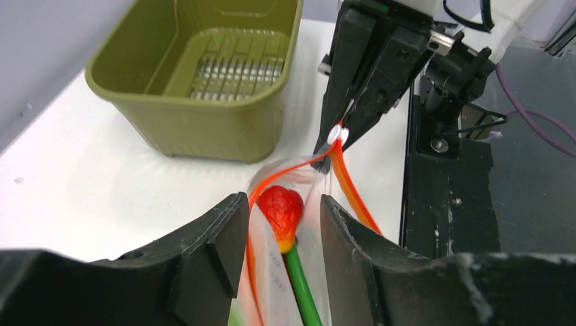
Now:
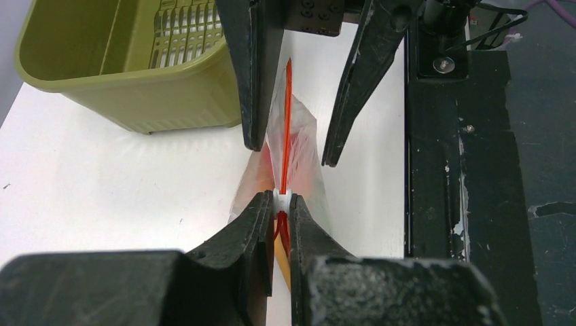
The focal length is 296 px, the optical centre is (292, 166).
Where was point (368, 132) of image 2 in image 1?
[370, 189]
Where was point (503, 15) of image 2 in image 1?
[487, 116]
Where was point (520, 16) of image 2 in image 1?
[501, 119]
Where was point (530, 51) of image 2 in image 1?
[509, 148]
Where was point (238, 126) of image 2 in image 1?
[257, 164]
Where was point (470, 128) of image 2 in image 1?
[458, 201]
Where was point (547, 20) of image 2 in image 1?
[521, 126]
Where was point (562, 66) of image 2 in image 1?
[533, 164]
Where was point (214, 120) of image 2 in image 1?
[237, 154]
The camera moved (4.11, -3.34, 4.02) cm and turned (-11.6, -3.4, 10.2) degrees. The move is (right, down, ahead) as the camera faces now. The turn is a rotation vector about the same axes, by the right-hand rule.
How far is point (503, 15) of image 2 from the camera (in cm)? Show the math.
In image 1: (487, 116)
Lens distortion: small
Corrected for the turn = (487, 116) rotated by (11.6, 3.4, -10.2) degrees = (509, 7)
Disparity in y = 7 − 15 = -8 px, too small to triangulate
Estimated depth ≈ 44.8 cm
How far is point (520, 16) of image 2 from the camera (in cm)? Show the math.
In image 1: (501, 119)
Lens distortion: small
Corrected for the turn = (501, 119) rotated by (11.6, 3.4, -10.2) degrees = (526, 8)
Disparity in y = 8 − 16 = -8 px, too small to triangulate
Estimated depth ≈ 44.0 cm
